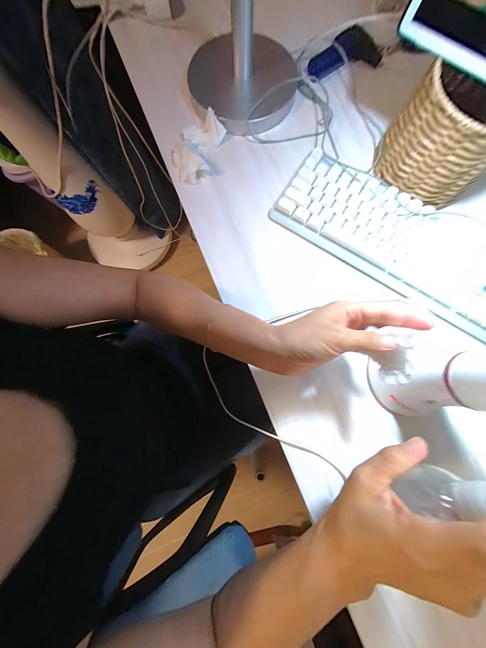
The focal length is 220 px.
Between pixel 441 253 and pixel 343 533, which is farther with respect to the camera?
pixel 441 253

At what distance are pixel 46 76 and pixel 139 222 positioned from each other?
56.4cm

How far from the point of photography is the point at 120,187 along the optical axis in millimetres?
790

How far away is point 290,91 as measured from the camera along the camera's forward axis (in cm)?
35.4

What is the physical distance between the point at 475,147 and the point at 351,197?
0.414 ft

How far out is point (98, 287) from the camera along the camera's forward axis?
0.24 m

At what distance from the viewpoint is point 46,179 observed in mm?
693

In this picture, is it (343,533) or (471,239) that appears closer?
(343,533)

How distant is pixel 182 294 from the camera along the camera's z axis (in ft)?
0.85

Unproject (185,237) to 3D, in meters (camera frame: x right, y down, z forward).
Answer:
(-0.300, -0.451, 1.125)

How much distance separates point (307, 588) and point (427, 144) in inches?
18.99

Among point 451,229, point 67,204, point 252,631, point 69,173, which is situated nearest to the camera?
point 252,631

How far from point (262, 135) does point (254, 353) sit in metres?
0.38

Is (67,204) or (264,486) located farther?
(264,486)

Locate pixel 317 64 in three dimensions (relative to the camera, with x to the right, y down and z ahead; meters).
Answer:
(0.124, -0.431, 0.358)

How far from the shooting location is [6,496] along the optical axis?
141mm

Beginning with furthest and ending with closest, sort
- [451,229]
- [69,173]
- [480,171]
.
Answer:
1. [69,173]
2. [451,229]
3. [480,171]

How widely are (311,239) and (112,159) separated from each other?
2.398 feet

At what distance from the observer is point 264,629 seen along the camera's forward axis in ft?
0.65

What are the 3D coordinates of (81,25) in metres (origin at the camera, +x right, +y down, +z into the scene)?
(-0.321, -0.596, 0.430)

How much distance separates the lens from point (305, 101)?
369mm

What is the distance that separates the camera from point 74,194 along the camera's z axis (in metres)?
0.75

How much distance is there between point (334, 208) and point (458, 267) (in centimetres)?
19.0
